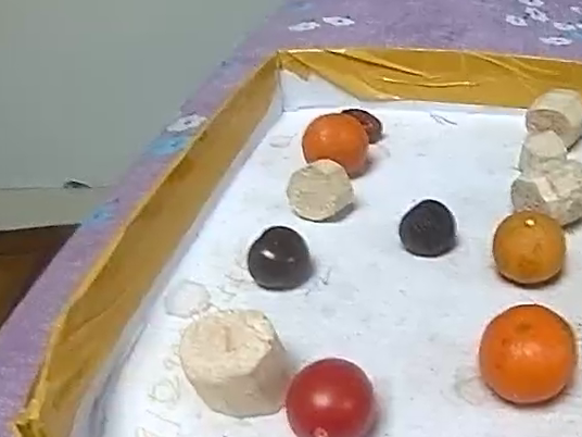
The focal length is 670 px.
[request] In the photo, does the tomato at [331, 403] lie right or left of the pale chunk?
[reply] right
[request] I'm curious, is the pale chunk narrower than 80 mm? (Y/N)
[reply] Y
